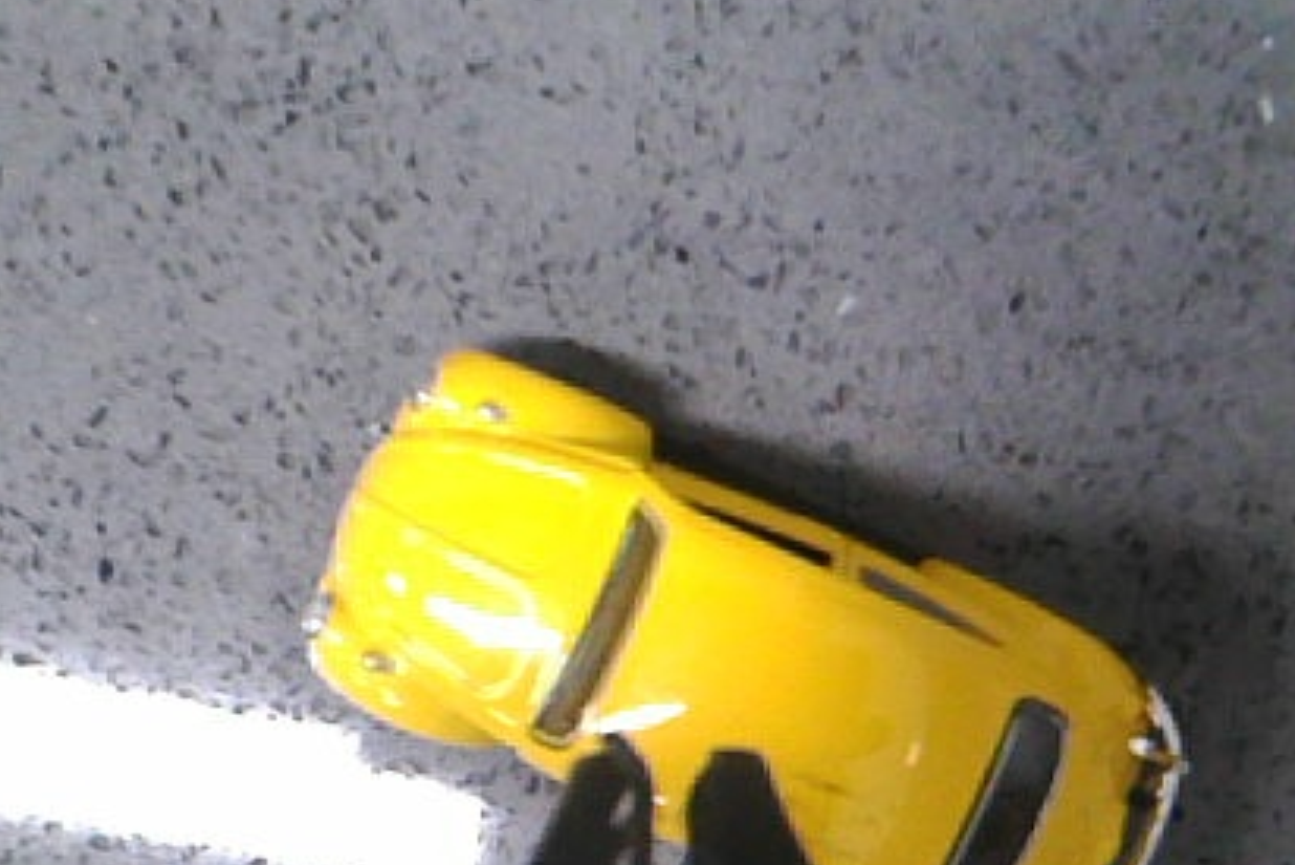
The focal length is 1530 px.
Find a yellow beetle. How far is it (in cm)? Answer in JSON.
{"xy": [535, 589], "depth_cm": 18.3}
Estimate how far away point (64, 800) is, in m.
0.211
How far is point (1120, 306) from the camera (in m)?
0.207
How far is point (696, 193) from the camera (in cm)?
21.0
